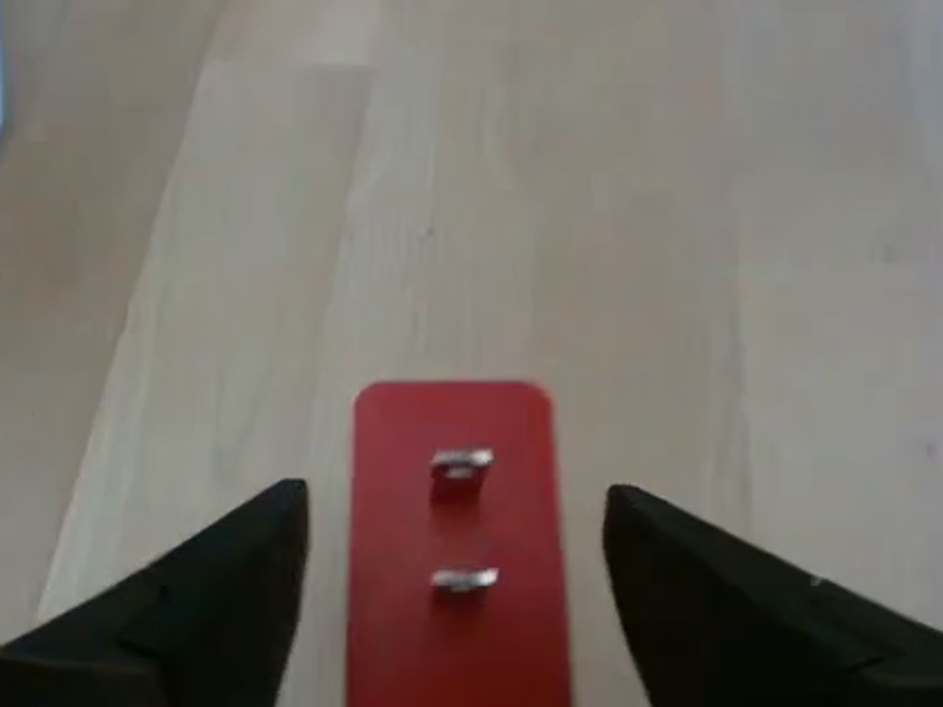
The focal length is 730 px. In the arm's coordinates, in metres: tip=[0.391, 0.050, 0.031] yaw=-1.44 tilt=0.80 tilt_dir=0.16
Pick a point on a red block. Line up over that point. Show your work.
Red block: at (461, 564)
Going straight down, the gripper lands at: (453, 513)
Error right in the image: about 0.000 m
Error up in the image: about -0.012 m
Image right, in the arm's axes = (cos(yaw), sin(yaw)) = (cos(-1.44), sin(-1.44)) = (0.130, -0.991)
Image up, in the arm's axes = (-sin(yaw), cos(yaw)) = (0.991, 0.130)
Move = error right * image right + error up * image up = 0.000 * (0.130, -0.991) + (-0.012) * (0.991, 0.130) = (-0.012, -0.002) m
Goal = tip + move = (0.391, 0.050) + (-0.012, -0.002) = (0.379, 0.048) m
Distance to move = sqrt((-0.012)^2 + (-0.002)^2) = 0.012 m
Already lined up (within 0.02 m)? 0.012 < 0.02, so yes
